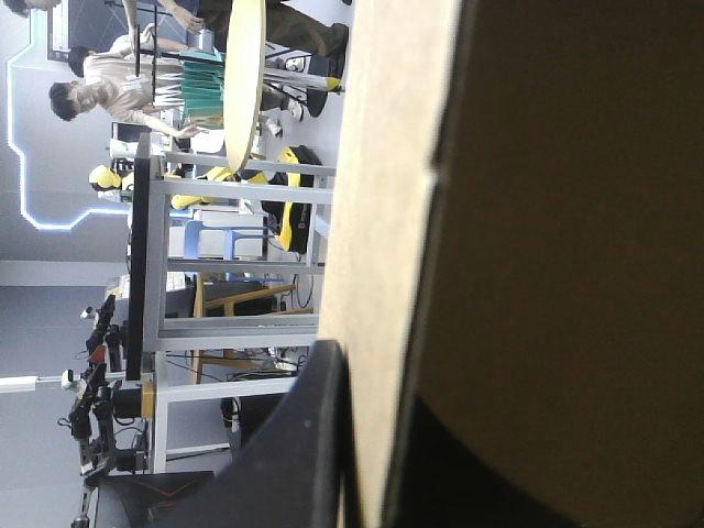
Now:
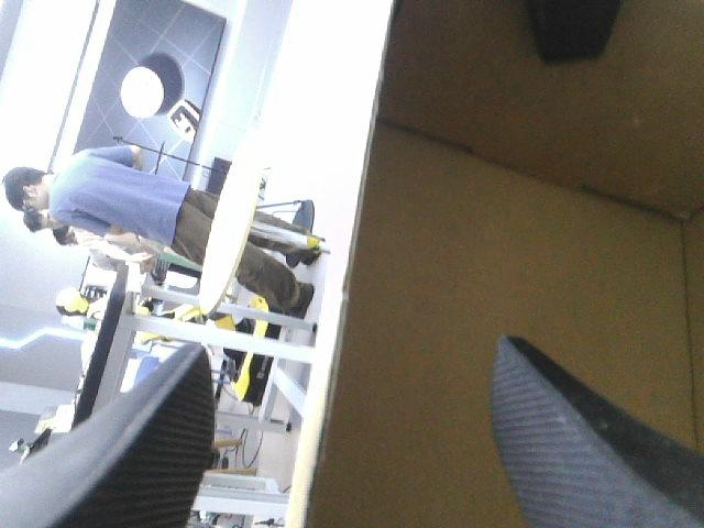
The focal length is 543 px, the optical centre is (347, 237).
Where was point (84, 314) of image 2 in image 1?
[119, 188]
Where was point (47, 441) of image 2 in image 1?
[114, 306]
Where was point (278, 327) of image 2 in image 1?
[311, 176]
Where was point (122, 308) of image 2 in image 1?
[150, 173]
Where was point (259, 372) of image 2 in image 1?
[299, 222]
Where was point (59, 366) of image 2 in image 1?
[112, 241]
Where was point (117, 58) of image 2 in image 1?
out of view
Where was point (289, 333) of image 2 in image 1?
[323, 181]
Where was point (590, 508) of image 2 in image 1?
on the gripper
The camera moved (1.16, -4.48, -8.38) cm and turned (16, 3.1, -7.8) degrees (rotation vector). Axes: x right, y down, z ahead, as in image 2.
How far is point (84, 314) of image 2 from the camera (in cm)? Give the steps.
In image 1: (119, 188)
Lens distortion: small
With the camera's turn undone = (119, 188) rotated by (-16, -3.1, 7.8) degrees = (81, 307)
Shift in y = 307 - 314 = -7 px, too small to triangulate
Depth by eye ~ 322.6 cm
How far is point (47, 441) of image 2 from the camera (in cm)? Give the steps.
In image 1: (114, 306)
Lens distortion: small
With the camera's turn undone = (114, 306) rotated by (-16, -3.1, 7.8) degrees = (41, 435)
Shift in x = 41 - 47 = -6 px, too small to triangulate
Depth by eye ~ 248.3 cm
